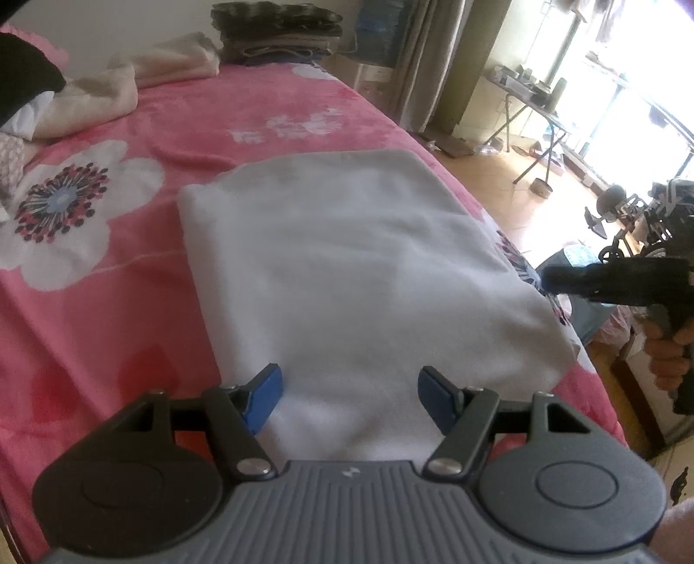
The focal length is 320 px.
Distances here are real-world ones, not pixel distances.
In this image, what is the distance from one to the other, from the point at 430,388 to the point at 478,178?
178.2 cm

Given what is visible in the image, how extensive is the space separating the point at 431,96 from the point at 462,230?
63.84 inches

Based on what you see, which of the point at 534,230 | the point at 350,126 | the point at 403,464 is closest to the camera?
the point at 403,464

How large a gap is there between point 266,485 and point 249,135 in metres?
0.374

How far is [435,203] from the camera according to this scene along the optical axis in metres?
0.259

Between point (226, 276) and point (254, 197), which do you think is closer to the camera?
point (226, 276)

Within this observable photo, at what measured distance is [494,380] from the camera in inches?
6.87

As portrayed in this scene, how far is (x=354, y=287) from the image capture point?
0.629 feet

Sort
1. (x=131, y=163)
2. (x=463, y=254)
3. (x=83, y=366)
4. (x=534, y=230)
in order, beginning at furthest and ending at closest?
1. (x=534, y=230)
2. (x=131, y=163)
3. (x=463, y=254)
4. (x=83, y=366)

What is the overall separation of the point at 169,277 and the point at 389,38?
66.04 inches

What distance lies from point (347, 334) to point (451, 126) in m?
1.972

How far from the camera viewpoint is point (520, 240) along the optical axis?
1.376m

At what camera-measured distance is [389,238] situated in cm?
22.2

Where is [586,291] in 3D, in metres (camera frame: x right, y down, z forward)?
(0.184, -0.006, 0.200)

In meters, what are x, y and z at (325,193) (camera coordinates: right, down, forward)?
(-0.019, -0.085, 0.248)

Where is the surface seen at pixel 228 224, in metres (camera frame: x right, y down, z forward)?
(-0.084, -0.052, 0.208)

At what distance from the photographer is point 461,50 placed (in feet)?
4.448

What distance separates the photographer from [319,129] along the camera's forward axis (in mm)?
370

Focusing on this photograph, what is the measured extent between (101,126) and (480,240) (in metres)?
0.511

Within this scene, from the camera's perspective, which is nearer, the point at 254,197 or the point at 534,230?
the point at 254,197

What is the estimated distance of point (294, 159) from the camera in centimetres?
27.3

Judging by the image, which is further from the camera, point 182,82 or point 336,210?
point 182,82

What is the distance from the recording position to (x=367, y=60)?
1311mm
